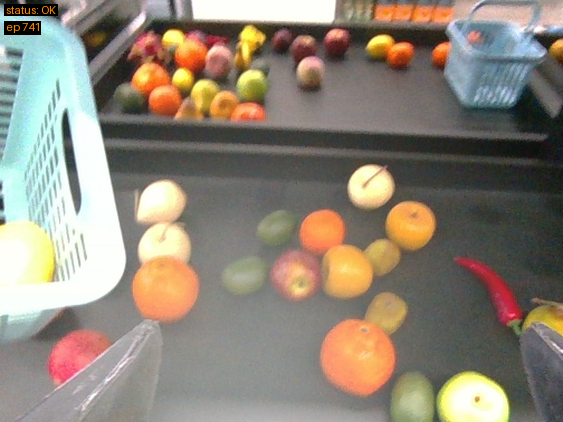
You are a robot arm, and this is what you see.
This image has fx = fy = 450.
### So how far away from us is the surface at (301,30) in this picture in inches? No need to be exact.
59

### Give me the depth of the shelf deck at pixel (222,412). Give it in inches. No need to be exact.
22

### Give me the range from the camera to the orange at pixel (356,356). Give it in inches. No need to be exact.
21

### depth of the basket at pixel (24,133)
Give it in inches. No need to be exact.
19

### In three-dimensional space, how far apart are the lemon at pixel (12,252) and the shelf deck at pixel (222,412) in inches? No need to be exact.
12

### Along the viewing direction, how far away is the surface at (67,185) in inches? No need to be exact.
16

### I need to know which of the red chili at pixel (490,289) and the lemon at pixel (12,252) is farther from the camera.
red chili

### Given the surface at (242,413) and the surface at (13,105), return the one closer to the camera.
surface at (13,105)

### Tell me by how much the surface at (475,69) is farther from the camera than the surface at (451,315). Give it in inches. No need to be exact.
20

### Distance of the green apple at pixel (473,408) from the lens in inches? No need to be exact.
20

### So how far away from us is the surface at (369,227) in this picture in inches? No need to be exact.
33

